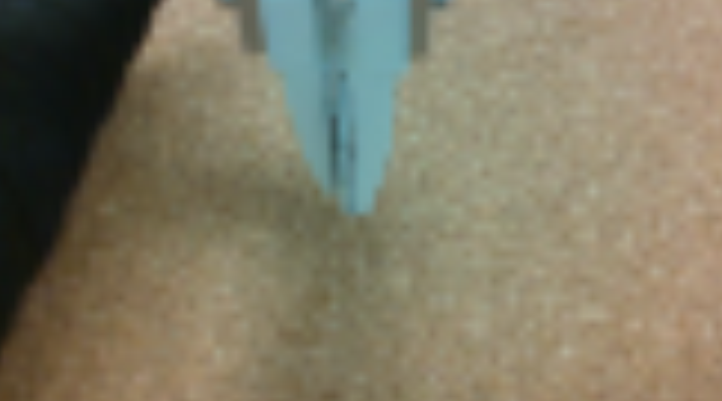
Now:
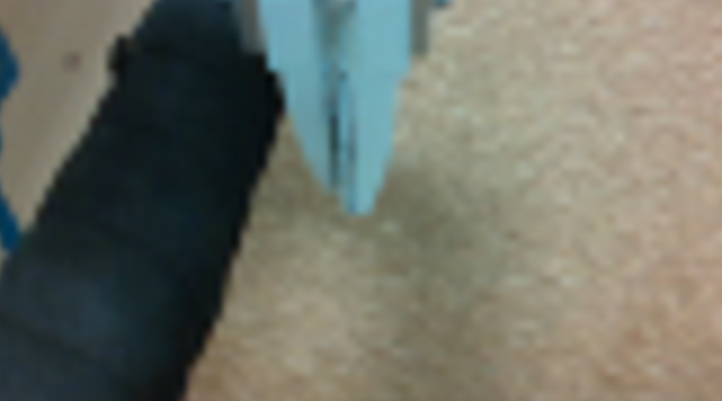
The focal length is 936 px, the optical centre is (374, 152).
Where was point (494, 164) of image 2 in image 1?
[219, 149]
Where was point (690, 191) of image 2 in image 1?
[396, 169]
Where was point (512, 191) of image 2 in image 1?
[232, 172]
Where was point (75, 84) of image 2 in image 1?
out of view
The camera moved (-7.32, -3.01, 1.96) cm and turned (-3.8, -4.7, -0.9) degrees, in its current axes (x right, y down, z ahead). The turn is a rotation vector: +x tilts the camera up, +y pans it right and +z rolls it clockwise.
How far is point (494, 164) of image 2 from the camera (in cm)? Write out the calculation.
Same point in image 1: (219, 149)
Lens distortion: small
Corrected for the turn = (219, 149) rotated by (3.8, 4.7, 0.9) degrees = (297, 85)
Disparity in x = 297 − 494 = -197 px
Pixels from centre = 297 − 374 = -77 px
Depth = (focal length × move right − pixels from centre × move ahead) / disparity = (936 × (-7.32) − (-77) × 1.96) / (-197) = (-6851.52 − (-150.92)) / (-197) = -6700.6 / (-197) = 34.0 cm
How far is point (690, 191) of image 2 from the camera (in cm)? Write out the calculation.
Same point in image 1: (396, 169)
Lens distortion: small
Corrected for the turn = (396, 169) rotated by (3.8, 4.7, 0.9) degrees = (473, 108)
Disparity in x = 473 − 690 = -217 px
Pixels from centre = 473 − 374 = 99 px
Depth = (focal length × move right − pixels from centre × move ahead) / disparity = (936 × (-7.32) − 99 × 1.96) / (-217) = (-6851.52 − 194.04) / (-217) = -7045.56 / (-217) = 32.5 cm
